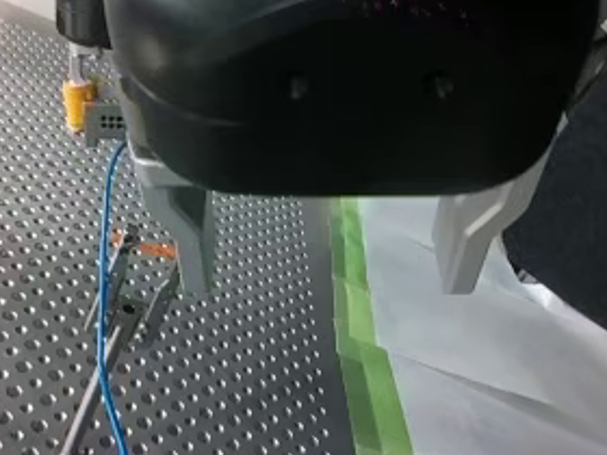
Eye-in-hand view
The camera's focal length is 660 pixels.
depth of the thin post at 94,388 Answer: 33.0 cm.
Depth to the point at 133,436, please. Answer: 39.6 cm.
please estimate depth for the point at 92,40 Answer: 32.3 cm.
